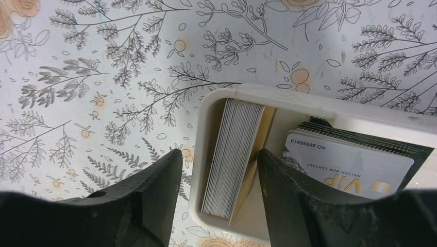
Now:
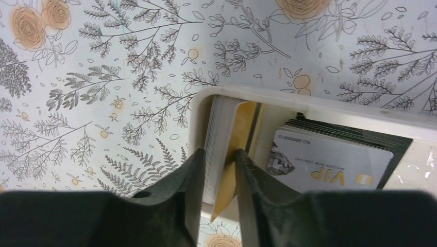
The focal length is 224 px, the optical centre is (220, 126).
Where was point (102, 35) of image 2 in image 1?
[77, 24]
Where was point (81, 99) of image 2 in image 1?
[57, 95]
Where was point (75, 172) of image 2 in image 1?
[56, 174]
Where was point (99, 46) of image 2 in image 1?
[74, 36]
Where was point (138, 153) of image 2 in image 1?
[124, 153]
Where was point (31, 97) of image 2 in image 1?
[0, 93]
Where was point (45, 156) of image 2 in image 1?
[21, 157]
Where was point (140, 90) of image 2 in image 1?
[123, 86]
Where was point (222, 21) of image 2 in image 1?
[211, 8]
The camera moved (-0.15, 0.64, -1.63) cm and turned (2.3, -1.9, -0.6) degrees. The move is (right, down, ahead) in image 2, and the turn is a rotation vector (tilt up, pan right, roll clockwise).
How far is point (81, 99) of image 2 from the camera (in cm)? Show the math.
In image 1: (57, 95)
Lens distortion: small
Corrected for the turn = (57, 95) rotated by (-2.3, 1.9, 0.6) degrees = (69, 103)
Disparity in x = 69 - 81 = -12 px
Pixels from centre = 69 - 220 = -151 px
Depth = (focal length × move right - pixels from centre × move ahead) / disparity = (224 × (-0.15) - (-151) × (-1.63)) / (-12) = (-33.6 - 246.13) / (-12) = -279.73 / (-12) = 23.3 cm
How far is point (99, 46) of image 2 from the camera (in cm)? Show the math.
In image 1: (74, 36)
Lens distortion: small
Corrected for the turn = (74, 36) rotated by (-2.3, 1.9, 0.6) degrees = (87, 47)
Disparity in x = 87 - 99 = -12 px
Pixels from centre = 87 - 220 = -133 px
Depth = (focal length × move right - pixels from centre × move ahead) / disparity = (224 × (-0.15) - (-133) × (-1.63)) / (-12) = (-33.6 - 216.79) / (-12) = -250.39 / (-12) = 20.9 cm
